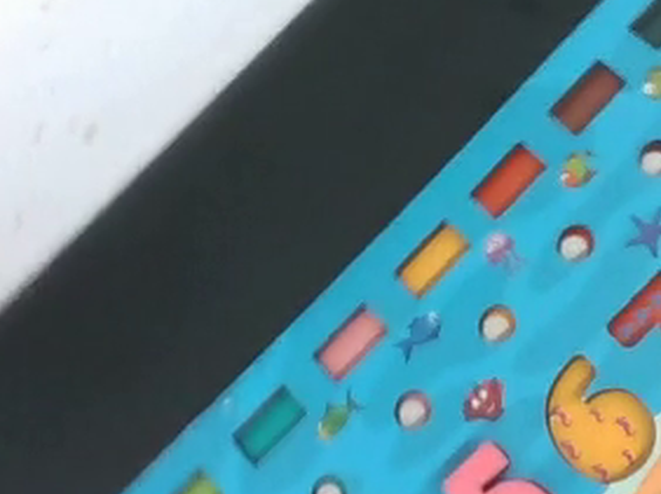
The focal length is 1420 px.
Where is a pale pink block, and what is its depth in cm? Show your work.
Location: (362, 331)
Edge pixels: (325, 369), (377, 318)
Size in the image = sqrt((377 - 325)**2 + (369 - 318)**2) = 73 px
Physical size ~ 2.5 cm
Distance = focal length * physical size / size in the image = 1420 * 2.5 / 73 = 48.6 cm
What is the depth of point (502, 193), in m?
0.470
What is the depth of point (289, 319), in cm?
49.6
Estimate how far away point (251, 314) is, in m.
0.502
